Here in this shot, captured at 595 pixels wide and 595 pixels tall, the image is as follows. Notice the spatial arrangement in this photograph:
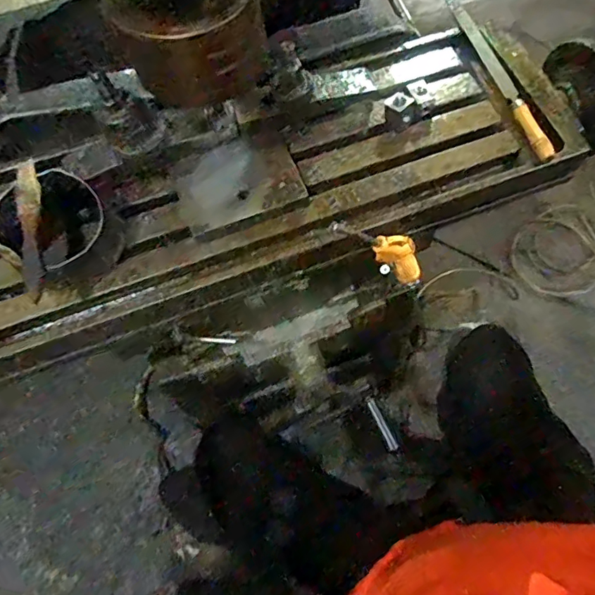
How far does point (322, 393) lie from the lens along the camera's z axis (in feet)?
2.156

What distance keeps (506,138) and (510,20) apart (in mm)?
1776

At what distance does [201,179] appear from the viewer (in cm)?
52.1

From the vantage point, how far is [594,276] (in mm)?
1357

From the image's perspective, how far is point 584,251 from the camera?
136.2 centimetres

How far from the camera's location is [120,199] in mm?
549

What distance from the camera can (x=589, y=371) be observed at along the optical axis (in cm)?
130.4

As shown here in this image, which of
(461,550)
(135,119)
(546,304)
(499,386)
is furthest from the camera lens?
(546,304)

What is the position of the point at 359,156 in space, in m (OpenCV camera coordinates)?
(0.072, -0.162, 0.554)

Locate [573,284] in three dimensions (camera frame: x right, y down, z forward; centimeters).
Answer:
(80.7, -3.8, 136.2)

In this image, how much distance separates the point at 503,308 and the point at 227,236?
1.076m

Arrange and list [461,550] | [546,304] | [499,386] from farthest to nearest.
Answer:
[546,304] > [499,386] > [461,550]

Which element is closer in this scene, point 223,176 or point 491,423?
point 223,176

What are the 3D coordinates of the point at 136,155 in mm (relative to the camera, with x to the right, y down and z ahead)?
(-166, -148, 524)

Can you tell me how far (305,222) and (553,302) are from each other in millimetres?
1115

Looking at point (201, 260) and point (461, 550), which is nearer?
point (461, 550)

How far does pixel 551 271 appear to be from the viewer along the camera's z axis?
1.377 m

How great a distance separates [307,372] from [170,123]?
1.136 feet

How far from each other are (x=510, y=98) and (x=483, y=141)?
0.105 m

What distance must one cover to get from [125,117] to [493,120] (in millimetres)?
406

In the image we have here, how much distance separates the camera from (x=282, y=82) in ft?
1.802

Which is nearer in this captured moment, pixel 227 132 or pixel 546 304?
pixel 227 132

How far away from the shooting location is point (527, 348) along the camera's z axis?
1343 millimetres
